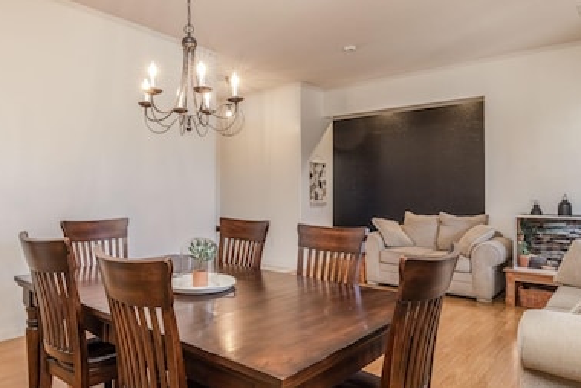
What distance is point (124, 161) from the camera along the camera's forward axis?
404cm

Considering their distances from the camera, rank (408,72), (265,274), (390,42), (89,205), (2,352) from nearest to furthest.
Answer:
(265,274) < (2,352) < (89,205) < (390,42) < (408,72)

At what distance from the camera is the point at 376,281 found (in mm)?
5347

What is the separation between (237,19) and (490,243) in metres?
3.45

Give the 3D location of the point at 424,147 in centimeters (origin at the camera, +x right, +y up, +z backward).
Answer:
(179, 62, -576)

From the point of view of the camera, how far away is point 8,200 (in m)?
3.27

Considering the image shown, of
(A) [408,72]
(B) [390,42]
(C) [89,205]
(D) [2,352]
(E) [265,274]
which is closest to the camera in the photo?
(E) [265,274]

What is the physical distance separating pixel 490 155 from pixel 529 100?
2.43 ft

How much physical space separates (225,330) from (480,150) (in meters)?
4.74

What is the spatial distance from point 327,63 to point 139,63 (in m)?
2.29

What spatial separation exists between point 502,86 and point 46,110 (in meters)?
4.86

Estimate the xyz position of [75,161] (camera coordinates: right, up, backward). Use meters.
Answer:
(-1.87, 0.29, -3.68)

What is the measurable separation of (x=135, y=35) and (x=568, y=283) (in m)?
4.39

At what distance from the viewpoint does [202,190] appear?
476 centimetres

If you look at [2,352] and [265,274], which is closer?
[265,274]

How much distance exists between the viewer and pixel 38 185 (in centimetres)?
345

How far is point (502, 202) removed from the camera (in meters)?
5.16

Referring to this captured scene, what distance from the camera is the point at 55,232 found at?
355 centimetres

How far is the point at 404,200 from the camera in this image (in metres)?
5.97

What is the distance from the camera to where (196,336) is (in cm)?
142

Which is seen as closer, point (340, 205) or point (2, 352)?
point (2, 352)

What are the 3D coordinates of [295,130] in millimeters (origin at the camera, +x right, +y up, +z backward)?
(72, 922, -6218)

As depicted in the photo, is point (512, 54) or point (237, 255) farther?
point (512, 54)
